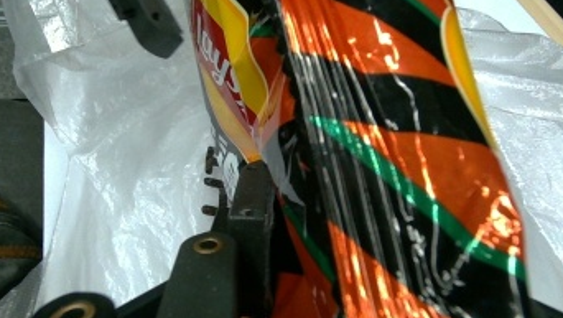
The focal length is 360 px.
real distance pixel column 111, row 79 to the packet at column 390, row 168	254mm.
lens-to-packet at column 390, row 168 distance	59mm.
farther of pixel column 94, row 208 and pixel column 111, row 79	Pixel column 111, row 79.
